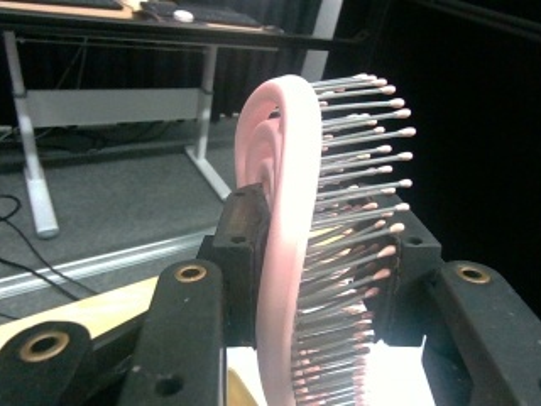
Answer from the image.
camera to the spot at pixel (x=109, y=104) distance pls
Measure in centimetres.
It's about 156.1 cm away.

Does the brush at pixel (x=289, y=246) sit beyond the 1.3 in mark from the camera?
yes

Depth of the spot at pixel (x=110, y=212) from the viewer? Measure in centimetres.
151.1 cm, roughly.

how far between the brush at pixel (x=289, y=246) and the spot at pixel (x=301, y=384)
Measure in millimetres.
It's about 38 mm.

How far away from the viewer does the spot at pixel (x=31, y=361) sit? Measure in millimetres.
The camera is 54 mm from the spot at pixel (x=31, y=361).

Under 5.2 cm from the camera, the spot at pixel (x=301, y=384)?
no

